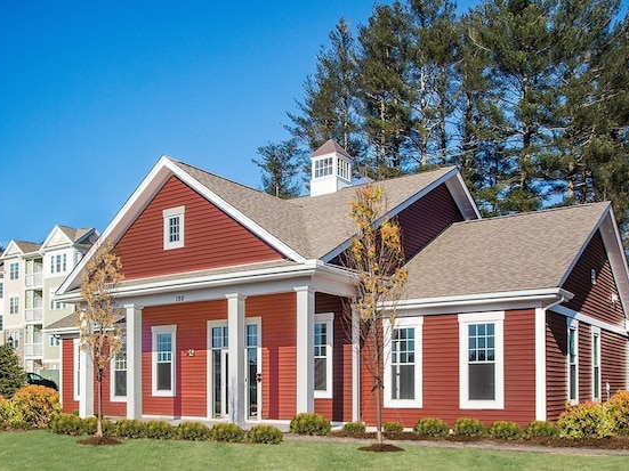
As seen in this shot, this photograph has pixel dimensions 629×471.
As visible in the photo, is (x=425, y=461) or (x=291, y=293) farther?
(x=291, y=293)

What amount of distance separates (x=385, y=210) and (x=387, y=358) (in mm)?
4117

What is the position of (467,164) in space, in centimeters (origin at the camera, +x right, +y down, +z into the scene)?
(810, -375, 4131)

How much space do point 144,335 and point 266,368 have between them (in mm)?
5008

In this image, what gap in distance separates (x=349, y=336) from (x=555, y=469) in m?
8.59

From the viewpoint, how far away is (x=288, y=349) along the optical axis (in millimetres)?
20893

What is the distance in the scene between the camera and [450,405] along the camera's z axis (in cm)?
1818

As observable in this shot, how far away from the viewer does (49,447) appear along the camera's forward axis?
15.8 meters

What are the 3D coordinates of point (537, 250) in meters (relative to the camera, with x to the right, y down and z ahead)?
(5.56, 0.37, 19.48)

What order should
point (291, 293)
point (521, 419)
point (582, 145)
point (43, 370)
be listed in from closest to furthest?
point (521, 419) → point (291, 293) → point (582, 145) → point (43, 370)

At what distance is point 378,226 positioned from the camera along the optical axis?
798 inches

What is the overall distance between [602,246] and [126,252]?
13.7 m

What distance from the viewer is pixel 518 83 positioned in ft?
129

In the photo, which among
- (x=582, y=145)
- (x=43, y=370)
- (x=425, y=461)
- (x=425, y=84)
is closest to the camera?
(x=425, y=461)

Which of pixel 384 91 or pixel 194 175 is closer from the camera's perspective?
pixel 194 175

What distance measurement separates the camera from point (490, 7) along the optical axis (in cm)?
3953

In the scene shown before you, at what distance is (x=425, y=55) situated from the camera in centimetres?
4260

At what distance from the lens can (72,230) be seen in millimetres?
54781

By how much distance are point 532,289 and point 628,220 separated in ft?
49.5

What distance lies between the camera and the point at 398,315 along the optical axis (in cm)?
1910

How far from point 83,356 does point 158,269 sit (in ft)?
11.7

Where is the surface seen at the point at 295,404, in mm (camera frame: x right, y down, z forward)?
(-513, 4464, 20643)

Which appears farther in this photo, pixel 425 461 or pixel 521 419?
pixel 521 419
